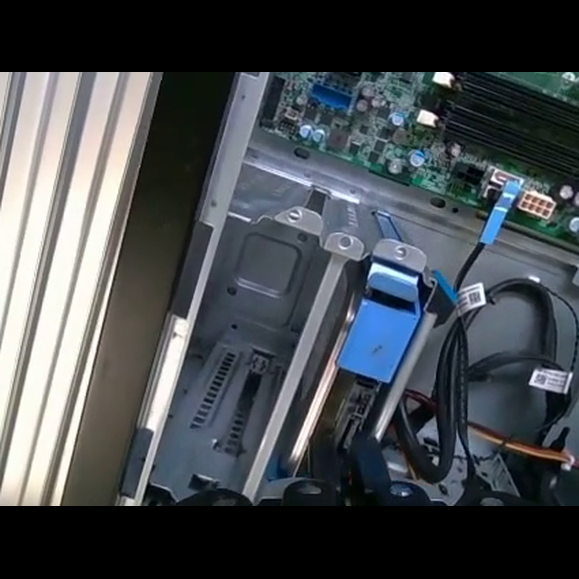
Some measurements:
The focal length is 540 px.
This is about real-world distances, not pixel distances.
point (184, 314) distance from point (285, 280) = 6.9 in
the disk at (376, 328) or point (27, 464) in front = the disk at (376, 328)
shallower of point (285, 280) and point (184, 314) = point (184, 314)
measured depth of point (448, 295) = 11.1 in
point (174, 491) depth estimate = 8.5 in
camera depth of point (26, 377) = 15.5 in
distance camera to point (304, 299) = 13.9 in
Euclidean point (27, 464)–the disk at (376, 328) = 13.7 in
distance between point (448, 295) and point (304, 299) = 4.1 in
